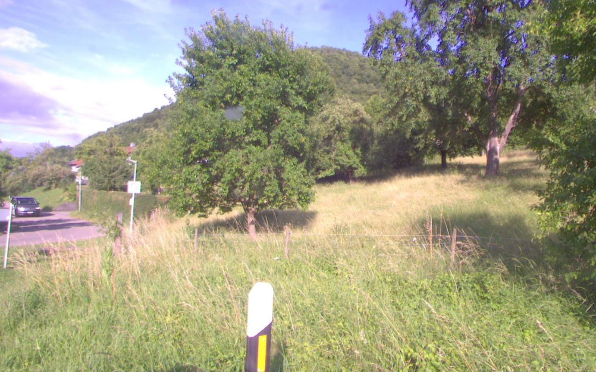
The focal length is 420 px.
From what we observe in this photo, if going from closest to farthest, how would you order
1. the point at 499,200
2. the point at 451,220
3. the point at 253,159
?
the point at 253,159, the point at 451,220, the point at 499,200

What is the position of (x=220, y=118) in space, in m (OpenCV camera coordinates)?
(-2.31, -1.95, 13.17)

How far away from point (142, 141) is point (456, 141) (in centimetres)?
5398

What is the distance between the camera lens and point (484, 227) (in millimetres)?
12540

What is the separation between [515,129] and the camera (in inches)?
1212

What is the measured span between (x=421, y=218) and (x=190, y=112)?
884 centimetres

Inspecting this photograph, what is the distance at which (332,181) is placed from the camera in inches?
1757

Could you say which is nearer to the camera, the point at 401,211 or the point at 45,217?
the point at 401,211

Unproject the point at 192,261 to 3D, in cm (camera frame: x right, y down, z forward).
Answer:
(-209, 145, 863)

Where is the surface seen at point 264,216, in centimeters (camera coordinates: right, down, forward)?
(-188, 167, 2430)

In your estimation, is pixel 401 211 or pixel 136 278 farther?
pixel 401 211

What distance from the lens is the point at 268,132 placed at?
15313 millimetres

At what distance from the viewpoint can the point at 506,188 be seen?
20222 mm

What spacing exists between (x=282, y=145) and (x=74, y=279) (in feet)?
34.6

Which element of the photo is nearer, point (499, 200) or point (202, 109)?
point (202, 109)

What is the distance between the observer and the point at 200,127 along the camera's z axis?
12.5 metres

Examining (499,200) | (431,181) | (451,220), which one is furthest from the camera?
(431,181)

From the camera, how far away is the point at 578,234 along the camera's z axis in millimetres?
5028

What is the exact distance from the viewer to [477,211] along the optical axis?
15023 millimetres

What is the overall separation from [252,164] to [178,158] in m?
2.40

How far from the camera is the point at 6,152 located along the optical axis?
2587cm

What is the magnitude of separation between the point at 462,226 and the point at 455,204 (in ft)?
13.5

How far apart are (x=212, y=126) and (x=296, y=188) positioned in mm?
3213
